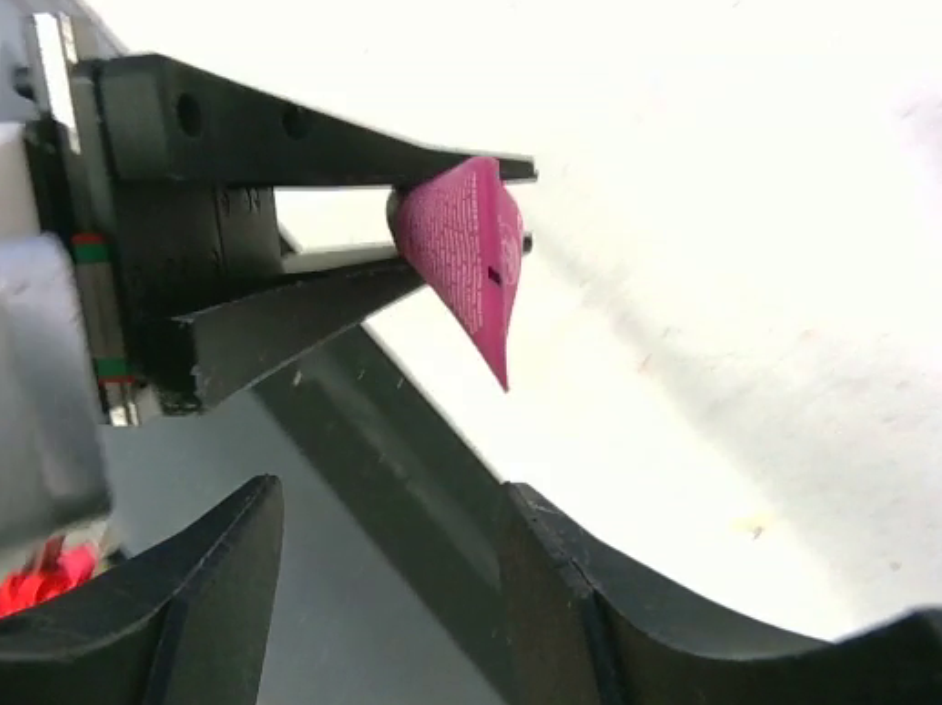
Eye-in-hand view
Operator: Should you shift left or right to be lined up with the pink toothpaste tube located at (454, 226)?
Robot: right
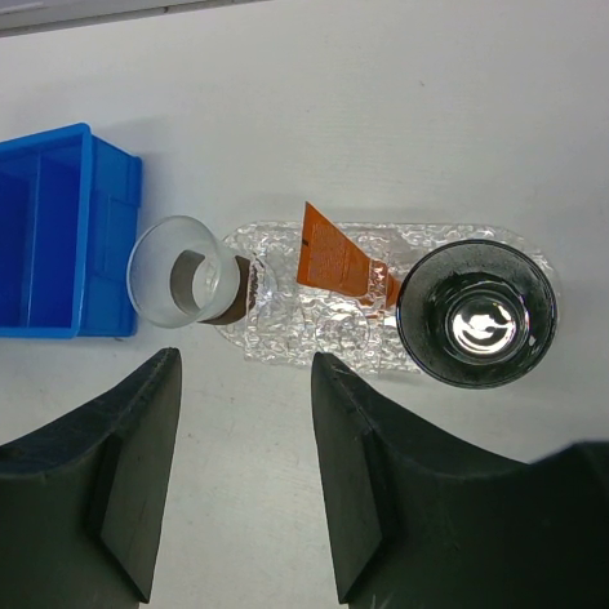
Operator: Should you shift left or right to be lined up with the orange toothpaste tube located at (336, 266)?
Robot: right
